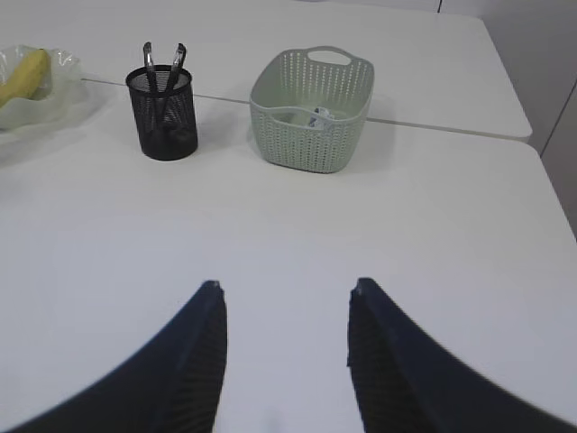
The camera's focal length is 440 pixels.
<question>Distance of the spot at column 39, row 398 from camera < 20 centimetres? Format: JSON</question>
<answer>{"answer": false}</answer>
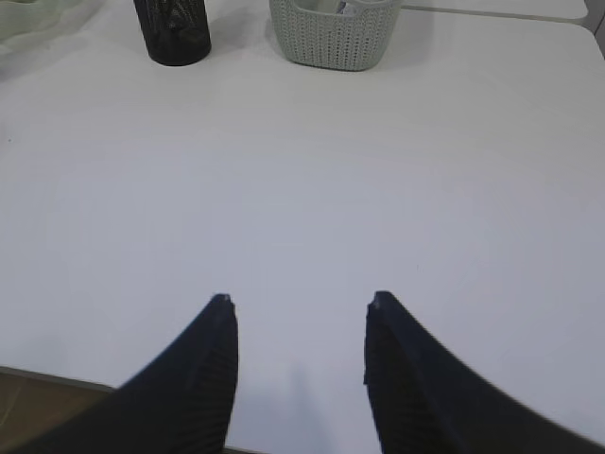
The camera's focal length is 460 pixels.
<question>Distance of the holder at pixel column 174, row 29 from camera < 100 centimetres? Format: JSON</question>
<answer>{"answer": true}</answer>
